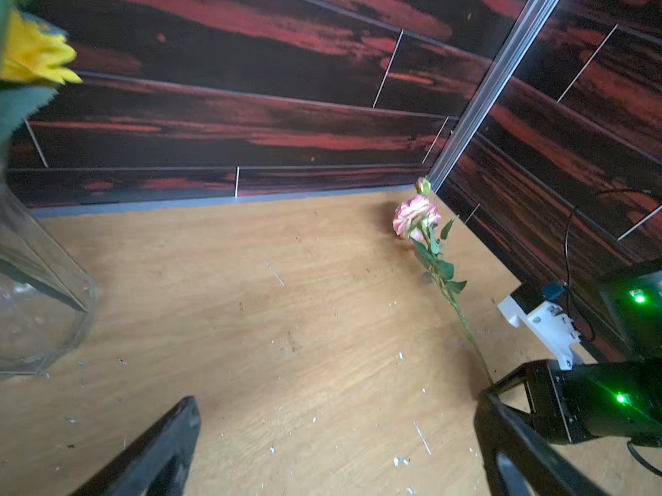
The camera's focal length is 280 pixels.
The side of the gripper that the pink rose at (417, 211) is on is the right.
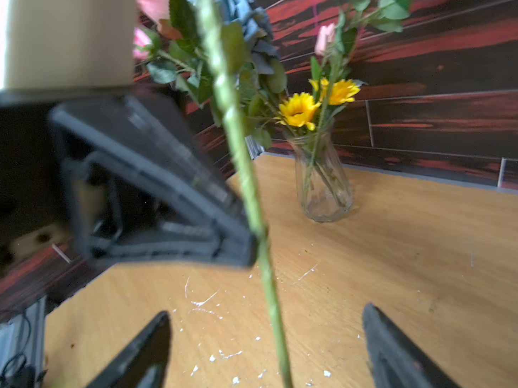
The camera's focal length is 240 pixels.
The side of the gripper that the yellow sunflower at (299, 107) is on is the right.
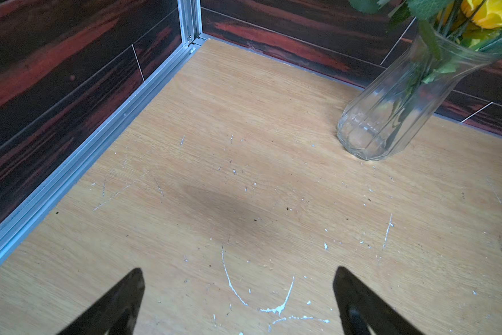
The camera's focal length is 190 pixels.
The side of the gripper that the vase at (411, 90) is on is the right.
